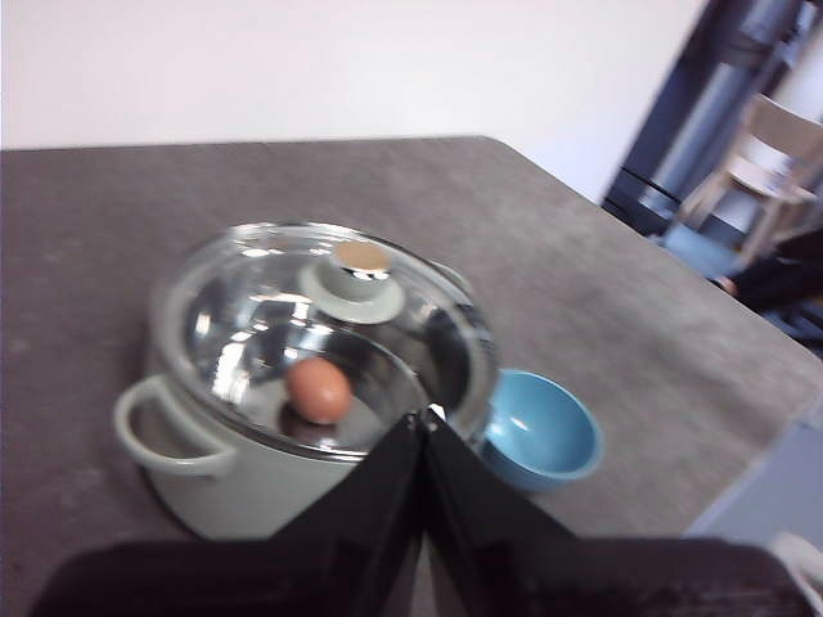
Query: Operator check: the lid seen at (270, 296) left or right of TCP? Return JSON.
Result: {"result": "left"}
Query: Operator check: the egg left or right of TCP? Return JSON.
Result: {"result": "left"}
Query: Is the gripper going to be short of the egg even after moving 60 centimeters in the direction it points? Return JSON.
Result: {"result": false}
